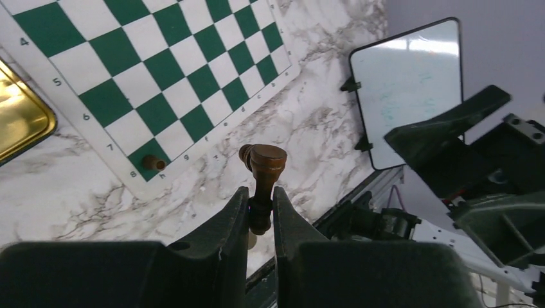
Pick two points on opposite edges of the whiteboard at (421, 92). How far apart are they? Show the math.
True size: about 20.5 cm
Edge pixels: (360, 106), (461, 84)
Size in the image = sqrt((461 - 360)^2 + (106 - 84)^2) = 103 px
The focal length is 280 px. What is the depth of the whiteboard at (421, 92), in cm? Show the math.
Depth = focal length * true size / size in the image = 280 * 20.5 / 103 = 55.7 cm
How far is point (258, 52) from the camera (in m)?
0.417
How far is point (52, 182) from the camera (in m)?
0.256
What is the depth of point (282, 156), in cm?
13.1
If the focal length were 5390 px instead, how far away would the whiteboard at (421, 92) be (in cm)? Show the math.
Depth = focal length * true size / size in the image = 5390 * 20.5 / 103 = 1072.8 cm
